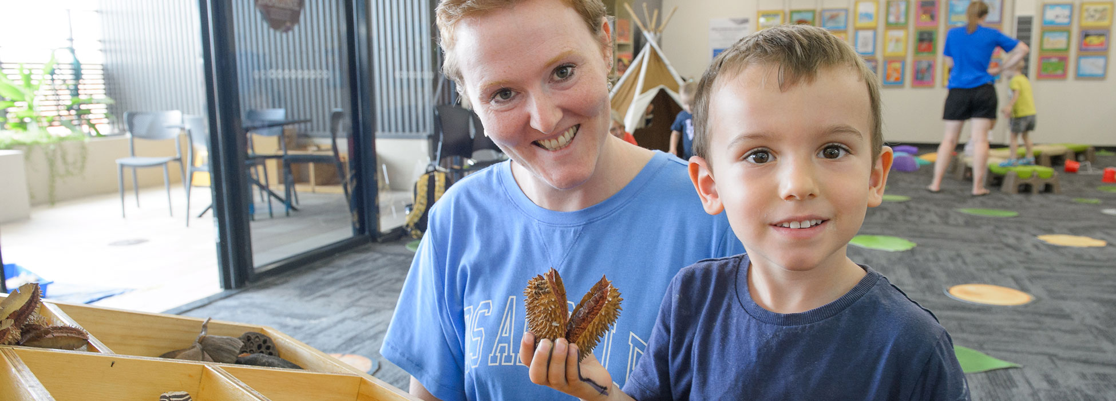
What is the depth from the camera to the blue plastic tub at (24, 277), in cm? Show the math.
Edge pixels: (4, 274), (52, 282)
Physical size across the view ≈ 23.5 cm
Size in the image = sqrt((52 - 4)^2 + (282 - 274)^2) = 49 px
Focal length ≈ 700 px
Depth = focal length * physical size / size in the image = 700 * 23.5 / 49 = 335.7 cm
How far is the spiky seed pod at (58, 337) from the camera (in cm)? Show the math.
Edge pixels: (22, 333), (88, 339)
Physical size across the view ≈ 8.9 cm
Size in the image = sqrt((88 - 22)^2 + (339 - 333)^2) = 66 px
Depth = focal length * physical size / size in the image = 700 * 8.9 / 66 = 94.4 cm
